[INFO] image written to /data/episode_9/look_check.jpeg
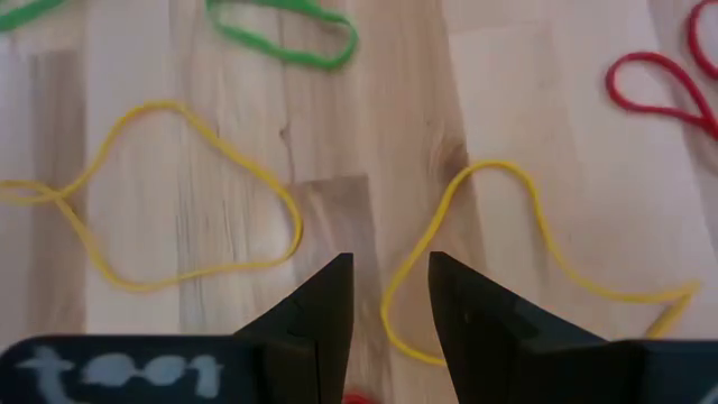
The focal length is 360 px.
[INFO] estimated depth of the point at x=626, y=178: 148 millimeters
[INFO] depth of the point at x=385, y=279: 150 millimeters
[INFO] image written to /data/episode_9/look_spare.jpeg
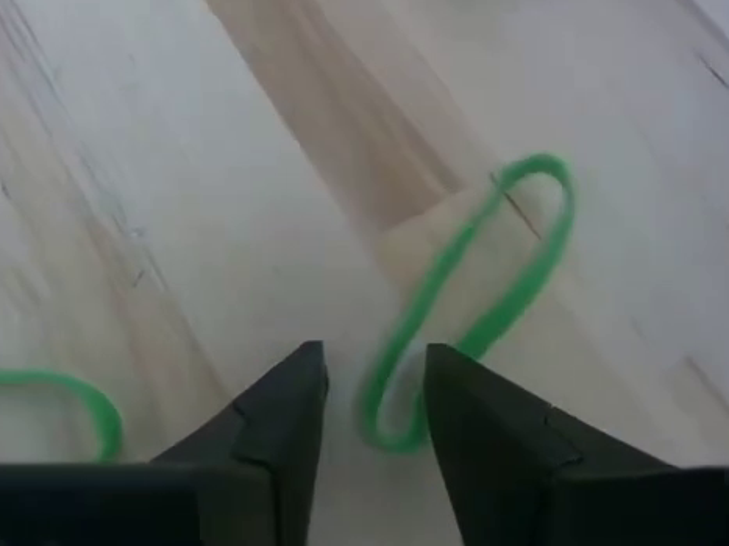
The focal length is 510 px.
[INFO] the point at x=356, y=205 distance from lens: 102 millimeters
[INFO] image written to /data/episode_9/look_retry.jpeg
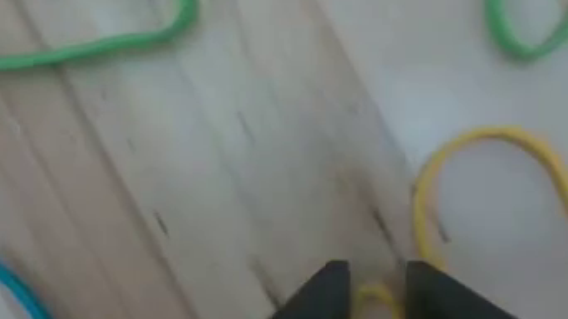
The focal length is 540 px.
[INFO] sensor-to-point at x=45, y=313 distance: 110 millimeters
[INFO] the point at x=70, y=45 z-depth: 114 millimeters
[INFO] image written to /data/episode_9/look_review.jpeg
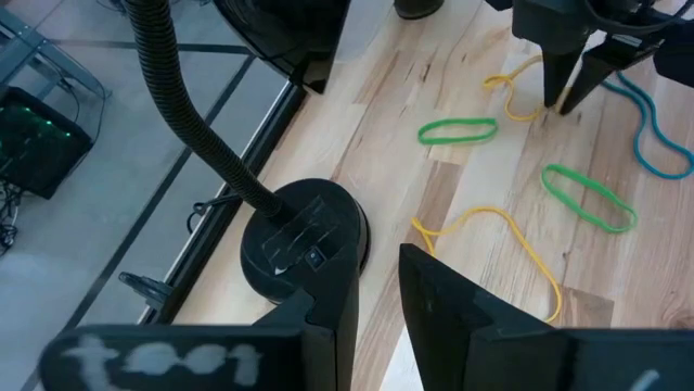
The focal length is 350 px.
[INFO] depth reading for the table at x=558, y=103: 324 millimeters
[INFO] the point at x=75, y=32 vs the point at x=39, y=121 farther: the point at x=75, y=32
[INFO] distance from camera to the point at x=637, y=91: 309 millimeters
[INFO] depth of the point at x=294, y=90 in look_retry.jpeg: 110 millimeters
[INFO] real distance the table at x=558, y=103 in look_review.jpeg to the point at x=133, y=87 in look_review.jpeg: 2773 millimeters
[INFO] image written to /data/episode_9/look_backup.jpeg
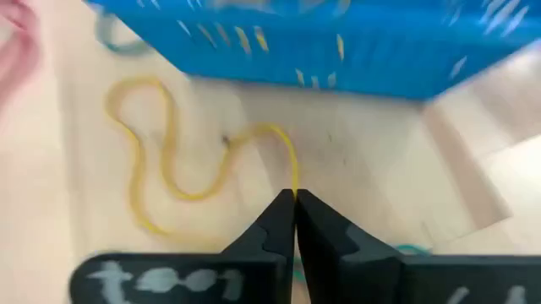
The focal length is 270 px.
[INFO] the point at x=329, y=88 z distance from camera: 136 millimeters
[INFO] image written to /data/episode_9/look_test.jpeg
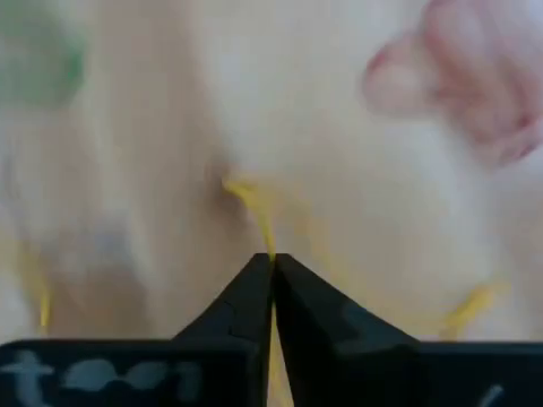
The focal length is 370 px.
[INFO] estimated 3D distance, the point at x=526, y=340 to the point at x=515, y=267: 30 millimeters
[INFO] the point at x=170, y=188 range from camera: 138 millimeters
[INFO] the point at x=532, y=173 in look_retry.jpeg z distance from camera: 105 millimeters
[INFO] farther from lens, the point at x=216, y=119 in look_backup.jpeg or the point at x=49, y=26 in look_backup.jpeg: the point at x=49, y=26 in look_backup.jpeg
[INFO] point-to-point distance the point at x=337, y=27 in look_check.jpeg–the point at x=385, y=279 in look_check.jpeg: 117 millimeters
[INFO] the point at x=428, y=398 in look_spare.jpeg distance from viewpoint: 99 millimeters
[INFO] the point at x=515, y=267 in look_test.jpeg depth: 163 millimeters
